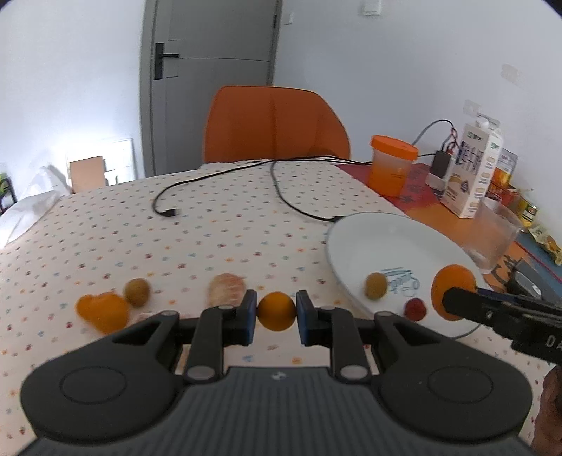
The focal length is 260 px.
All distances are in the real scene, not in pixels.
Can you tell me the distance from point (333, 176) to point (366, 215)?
0.750 ft

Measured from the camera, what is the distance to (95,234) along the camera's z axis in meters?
0.297

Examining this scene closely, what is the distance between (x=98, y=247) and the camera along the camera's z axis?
0.277 metres

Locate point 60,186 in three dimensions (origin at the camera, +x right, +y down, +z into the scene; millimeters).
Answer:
(-1276, -281, 1115)

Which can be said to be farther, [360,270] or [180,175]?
[180,175]

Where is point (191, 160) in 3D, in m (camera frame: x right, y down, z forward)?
(-0.590, -0.505, 1.652)

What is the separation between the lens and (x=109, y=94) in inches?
45.03

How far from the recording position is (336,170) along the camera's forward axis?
569 mm

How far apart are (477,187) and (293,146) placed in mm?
557

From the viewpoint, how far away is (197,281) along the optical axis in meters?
0.259

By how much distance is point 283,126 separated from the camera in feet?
2.539

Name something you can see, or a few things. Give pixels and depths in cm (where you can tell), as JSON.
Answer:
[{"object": "brown kiwi", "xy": [137, 292], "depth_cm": 21.3}, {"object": "orange chair", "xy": [274, 122], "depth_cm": 76.2}, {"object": "red berry", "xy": [415, 309], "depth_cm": 22.6}, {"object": "milk carton", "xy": [472, 172], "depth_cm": 42.4}, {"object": "black cable", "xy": [215, 174]}, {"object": "orange-lidded jar", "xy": [392, 164], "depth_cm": 46.7}]

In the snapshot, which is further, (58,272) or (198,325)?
(58,272)

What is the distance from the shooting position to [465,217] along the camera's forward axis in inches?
18.97

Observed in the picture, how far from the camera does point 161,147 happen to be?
4.902 ft

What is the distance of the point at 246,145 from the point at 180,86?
3.430ft

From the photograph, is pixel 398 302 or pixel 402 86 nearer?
pixel 398 302

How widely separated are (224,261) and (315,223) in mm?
150
